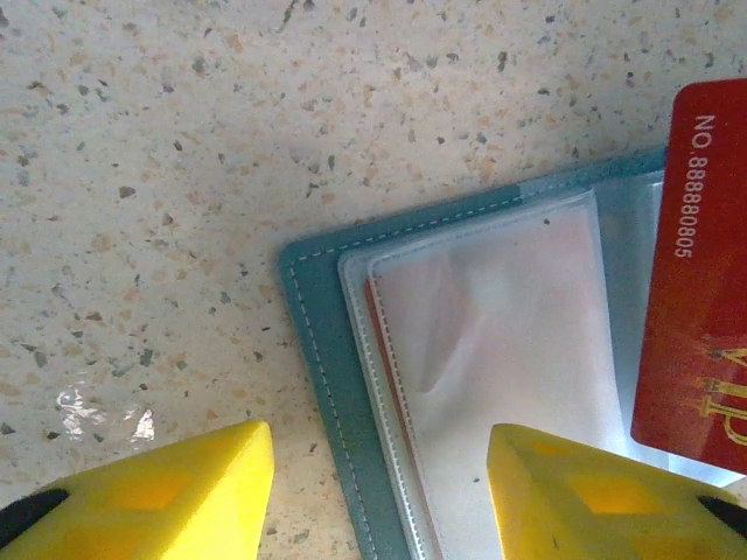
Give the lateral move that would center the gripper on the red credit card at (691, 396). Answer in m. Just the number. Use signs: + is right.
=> 0.071
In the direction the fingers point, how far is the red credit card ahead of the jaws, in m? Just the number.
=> 0.013
